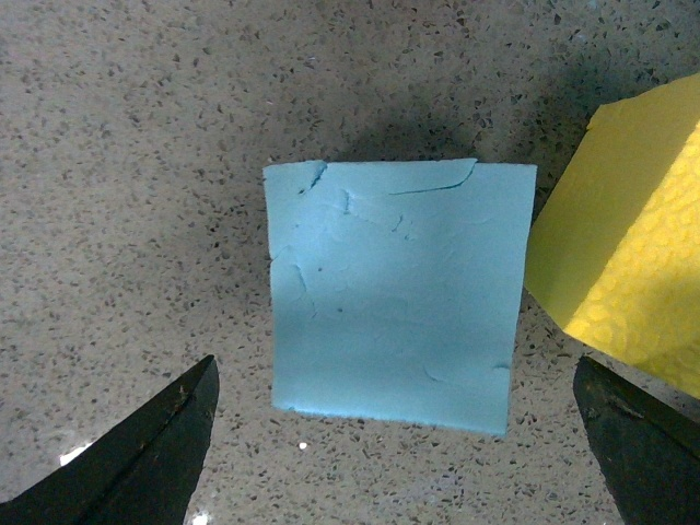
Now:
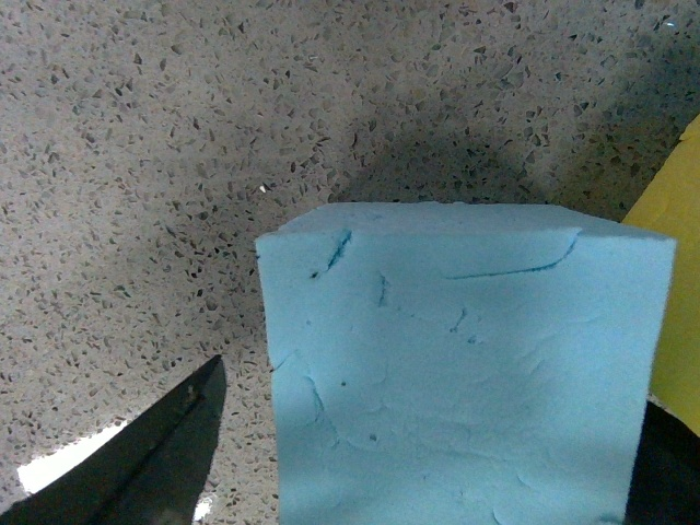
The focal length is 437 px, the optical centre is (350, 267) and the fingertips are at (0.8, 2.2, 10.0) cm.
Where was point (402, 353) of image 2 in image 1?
[360, 247]
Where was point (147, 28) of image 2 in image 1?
[185, 35]
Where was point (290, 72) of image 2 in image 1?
[293, 69]
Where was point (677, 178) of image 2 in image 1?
[586, 152]
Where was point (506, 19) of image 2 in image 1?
[458, 30]
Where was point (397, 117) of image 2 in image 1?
[375, 104]
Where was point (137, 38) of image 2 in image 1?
[177, 42]
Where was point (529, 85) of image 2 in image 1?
[476, 81]
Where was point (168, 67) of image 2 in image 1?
[200, 64]
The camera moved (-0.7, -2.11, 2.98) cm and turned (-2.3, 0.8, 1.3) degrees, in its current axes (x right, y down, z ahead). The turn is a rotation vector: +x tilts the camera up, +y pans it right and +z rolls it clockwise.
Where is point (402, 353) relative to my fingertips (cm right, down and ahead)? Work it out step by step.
Same point in image 1: (360, 247)
Lens distortion: small
Without the rotation = (360, 247) rotated by (2.3, -0.8, -1.3) degrees = (353, 229)
Parallax in y = 229 − 353 = -124 px
Pixels from centre = 229 − 267 = -38 px
Depth = (focal length × move down − pixels from centre × move ahead) ÷ parallax = (437 × (-2.11) − (-38) × 2.98) ÷ (-124) = (-922.07 − (-113.24)) ÷ (-124) = -808.83 ÷ (-124) = 6.5 cm
Right of the camera = (x − centre x) × depth ÷ focal length = (402 − 350) × 6.5 ÷ 437 = 0.8 cm
Down from the camera = (y − centre y) × depth ÷ focal length = (353 − 267) × 6.5 ÷ 437 = 1.3 cm
Offset = (right, down, depth) − fingertips = (0.8, 1.3, 6.5) − (0.8, 2.2, 10.0) = (0.0, -0.9, -3.5) cm
Between the fingers? no
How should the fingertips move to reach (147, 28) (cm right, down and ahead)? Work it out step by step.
Same point in image 1: (185, 35)
Lens distortion: small
Without the rotation = (185, 35) rotated by (2.3, -0.8, -1.3) degrees = (169, 15)
Parallax in x = 169 − 147 = 22 px
Pixels from centre = 169 − 350 = -181 px
Depth = (focal length × move right − pixels from centre × move ahead) ÷ parallax = (437 × (-0.7) − (-181) × 2.98) ÷ 22 = (-305.9 − (-539.38)) ÷ 22 = 233.48 ÷ 22 = 10.6 cm
Right of the camera = (x − centre x) × depth ÷ focal length = (147 − 350) × 10.6 ÷ 437 = -4.9 cm
Down from the camera = (y − centre y) × depth ÷ focal length = (28 − 267) × 10.6 ÷ 437 = -5.8 cm
Offset = (right, down, depth) − fingertips = (-4.9, -5.8, 10.6) − (0.8, 2.2, 10.0) = (-5.7, -8.0, 0.6) cm
Between the fingers? no
